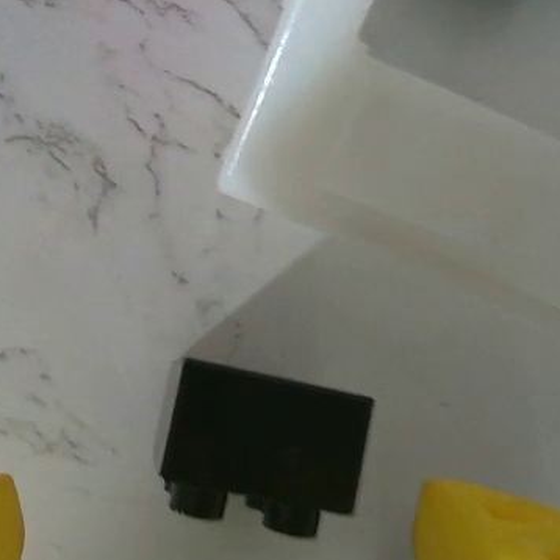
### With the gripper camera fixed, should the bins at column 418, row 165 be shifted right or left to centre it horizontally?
Left.

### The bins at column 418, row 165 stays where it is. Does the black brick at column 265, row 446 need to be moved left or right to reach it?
Right.

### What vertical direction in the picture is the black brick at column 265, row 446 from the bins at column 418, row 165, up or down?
Down.

